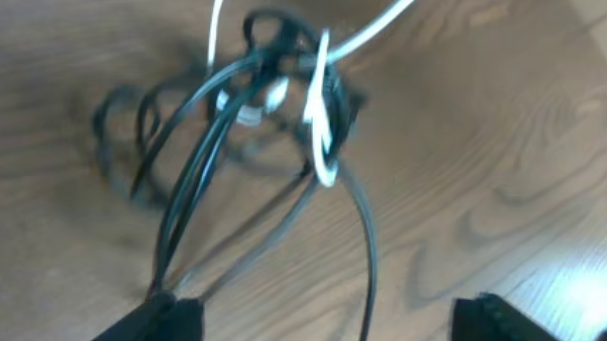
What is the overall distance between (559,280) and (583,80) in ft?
1.125

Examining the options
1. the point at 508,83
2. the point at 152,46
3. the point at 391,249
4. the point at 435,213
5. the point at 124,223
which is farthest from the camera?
the point at 508,83

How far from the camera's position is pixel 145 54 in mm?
379

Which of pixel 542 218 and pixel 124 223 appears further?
pixel 542 218

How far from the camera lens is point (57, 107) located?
335 millimetres

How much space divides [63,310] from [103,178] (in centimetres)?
9.0

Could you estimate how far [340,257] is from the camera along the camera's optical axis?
389 mm

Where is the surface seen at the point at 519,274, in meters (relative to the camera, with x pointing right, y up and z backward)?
(0.226, -0.109, -0.470)

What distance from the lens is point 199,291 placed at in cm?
33.3

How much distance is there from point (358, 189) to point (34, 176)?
252 mm

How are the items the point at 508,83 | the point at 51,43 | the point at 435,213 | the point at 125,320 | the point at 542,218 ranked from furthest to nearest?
the point at 508,83, the point at 542,218, the point at 435,213, the point at 51,43, the point at 125,320

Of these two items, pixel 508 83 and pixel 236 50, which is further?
pixel 508 83

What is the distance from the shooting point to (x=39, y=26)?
0.350 m

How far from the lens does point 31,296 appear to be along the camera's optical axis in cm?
29.1

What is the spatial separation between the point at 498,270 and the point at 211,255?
0.292 metres

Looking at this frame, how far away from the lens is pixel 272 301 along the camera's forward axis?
352mm

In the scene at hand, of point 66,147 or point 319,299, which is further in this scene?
point 319,299

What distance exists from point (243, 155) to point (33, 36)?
0.176 meters

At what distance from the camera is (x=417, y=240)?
42.9cm

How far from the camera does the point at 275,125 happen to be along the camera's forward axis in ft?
1.336

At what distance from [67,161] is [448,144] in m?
0.361

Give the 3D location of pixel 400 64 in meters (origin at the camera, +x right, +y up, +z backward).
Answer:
(0.107, 0.117, -0.503)

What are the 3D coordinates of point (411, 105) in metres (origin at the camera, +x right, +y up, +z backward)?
(0.116, 0.069, -0.488)
